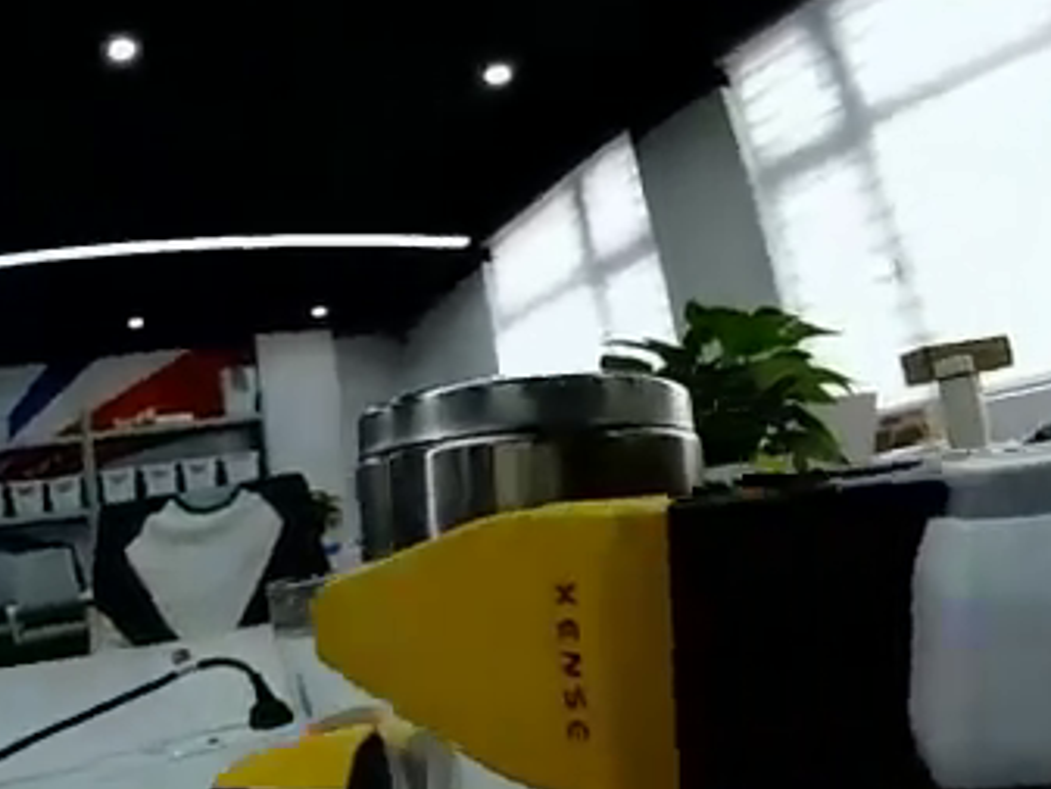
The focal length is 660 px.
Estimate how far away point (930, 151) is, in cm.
196.7
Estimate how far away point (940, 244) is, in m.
2.015
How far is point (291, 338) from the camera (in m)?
5.112
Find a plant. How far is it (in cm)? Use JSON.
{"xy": [746, 369], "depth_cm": 84.0}
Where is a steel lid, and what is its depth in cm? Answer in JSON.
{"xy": [594, 400], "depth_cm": 8.4}
